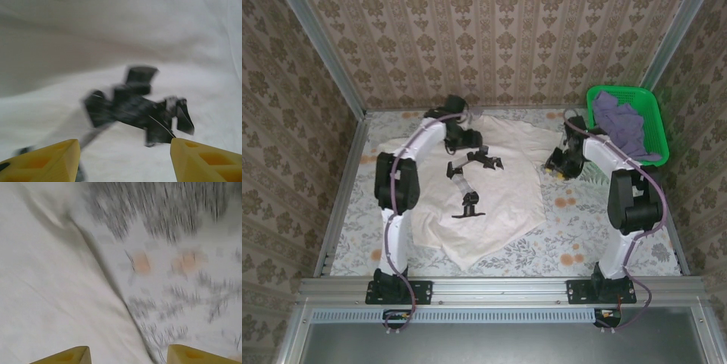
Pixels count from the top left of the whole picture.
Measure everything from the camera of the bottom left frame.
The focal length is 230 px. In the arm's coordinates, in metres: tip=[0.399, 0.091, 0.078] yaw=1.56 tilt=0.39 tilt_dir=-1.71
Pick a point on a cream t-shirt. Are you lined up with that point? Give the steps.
Cream t-shirt: at (8, 275)
Spot straight below the gripper: (164, 289)
Offset right in the image ≈ -0.136 m
Offset up in the image ≈ -0.009 m (measured parallel to the ground, though from here the point appears above the landing spot)
Image right, in the arm's axes = (cos(yaw), sin(yaw)) = (cos(1.56), sin(1.56)) = (0.011, 1.000)
Image up, in the arm's axes = (-sin(yaw), cos(yaw)) = (-1.000, 0.011)
Move = offset right × image right + offset up × image up = -0.136 × (0.011, 1.000) + (-0.009) × (-1.000, 0.011) = (0.008, -0.136) m
Goal = tip + move = (0.399, 0.091) + (0.008, -0.136) = (0.407, -0.045) m
Length of the move = √(0.008² + (-0.136)²) = 0.136 m
Lined up (within 0.02 m)? 0.136 ≥ 0.02, so no
